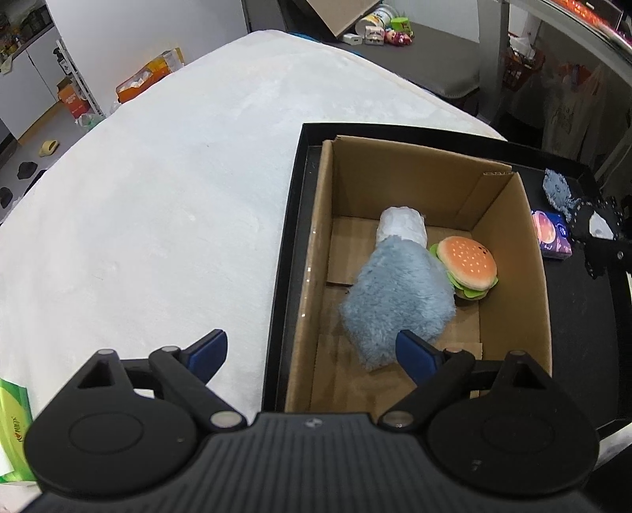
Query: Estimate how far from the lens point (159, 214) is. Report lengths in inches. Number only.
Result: 11.3
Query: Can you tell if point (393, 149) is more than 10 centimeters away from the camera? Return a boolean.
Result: true
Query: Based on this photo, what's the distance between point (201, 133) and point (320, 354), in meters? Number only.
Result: 0.313
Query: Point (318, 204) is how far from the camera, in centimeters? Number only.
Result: 16.1
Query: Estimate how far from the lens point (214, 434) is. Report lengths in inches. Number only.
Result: 2.1
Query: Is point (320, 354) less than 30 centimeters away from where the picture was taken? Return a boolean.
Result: true
